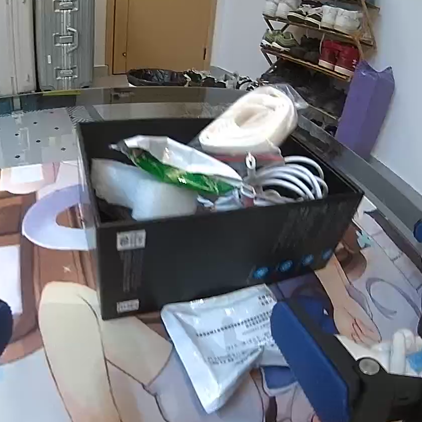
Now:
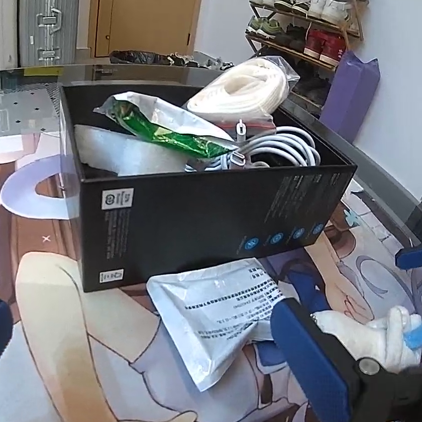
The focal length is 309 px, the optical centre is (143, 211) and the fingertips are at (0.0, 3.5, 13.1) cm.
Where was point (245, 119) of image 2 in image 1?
[254, 152]
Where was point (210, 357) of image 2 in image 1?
[218, 382]
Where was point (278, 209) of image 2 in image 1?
[286, 240]
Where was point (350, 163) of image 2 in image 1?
[357, 189]
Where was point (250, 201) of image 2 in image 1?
[259, 234]
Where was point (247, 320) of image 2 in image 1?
[255, 346]
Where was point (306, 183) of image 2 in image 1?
[313, 214]
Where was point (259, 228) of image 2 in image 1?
[268, 258]
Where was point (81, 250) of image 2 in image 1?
[99, 282]
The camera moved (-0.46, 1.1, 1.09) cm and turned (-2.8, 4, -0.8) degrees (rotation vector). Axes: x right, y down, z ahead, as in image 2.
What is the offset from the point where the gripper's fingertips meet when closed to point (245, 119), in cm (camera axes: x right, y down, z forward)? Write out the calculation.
Same point in image 1: (254, 152)
Lens distortion: too large to triangulate
Depth by eye ≈ 18.0 cm
Right of the camera ≈ 6.4 cm
Down from the camera ≈ -5.7 cm
From the fingertips = (right, down, depth) - fingertips = (6.4, -5.7, 18.0) - (0.0, 3.5, 13.1) = (6.4, -9.2, 4.9) cm
If I closed now, would that point be between the fingertips? no
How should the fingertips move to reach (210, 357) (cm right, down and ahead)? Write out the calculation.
Same point in image 1: (218, 382)
Lens distortion: too large to triangulate
Depth by eye ≈ 12.6 cm
Right of the camera ≈ 3.0 cm
Down from the camera ≈ 6.6 cm
From the fingertips = (right, down, depth) - fingertips = (3.0, 6.6, 12.6) - (0.0, 3.5, 13.1) = (3.0, 3.1, -0.5) cm
If I closed now, would that point be between the fingertips? no
